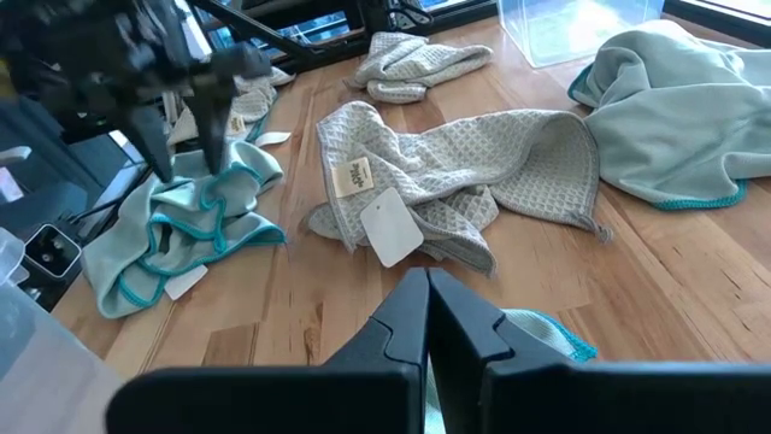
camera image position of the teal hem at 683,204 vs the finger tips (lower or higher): Higher.
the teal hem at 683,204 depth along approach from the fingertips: 15 centimetres.
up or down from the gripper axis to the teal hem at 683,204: Down.
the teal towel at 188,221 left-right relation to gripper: Left.
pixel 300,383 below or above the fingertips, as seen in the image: Below.
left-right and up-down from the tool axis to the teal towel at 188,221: Left: 20 centimetres / down: 7 centimetres.
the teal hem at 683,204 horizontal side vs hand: Right.
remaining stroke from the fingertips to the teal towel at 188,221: 23 centimetres.
